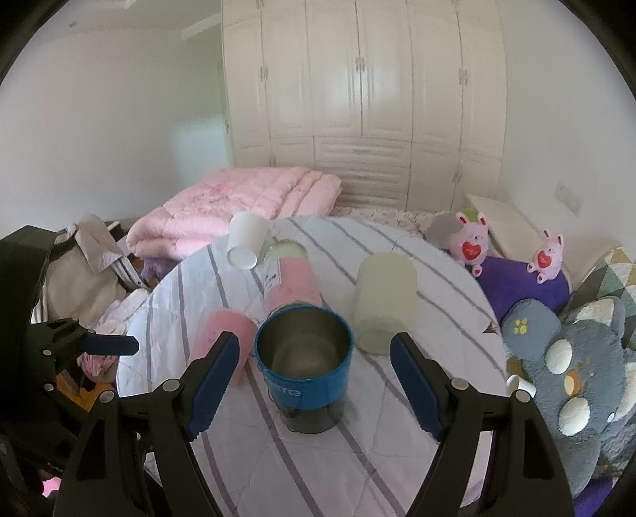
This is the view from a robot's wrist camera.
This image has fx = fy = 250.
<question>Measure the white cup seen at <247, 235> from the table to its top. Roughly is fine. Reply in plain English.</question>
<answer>In this pose, the height of the white cup seen at <247, 235> is 63 millimeters.</answer>
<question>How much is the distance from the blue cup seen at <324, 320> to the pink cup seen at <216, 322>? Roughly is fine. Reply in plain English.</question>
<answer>Between the blue cup seen at <324, 320> and the pink cup seen at <216, 322>, the distance is 122 millimeters.</answer>
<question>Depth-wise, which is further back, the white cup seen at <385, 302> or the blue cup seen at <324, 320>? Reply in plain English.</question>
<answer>Of the white cup seen at <385, 302> and the blue cup seen at <324, 320>, the more distant from the viewpoint is the white cup.</answer>
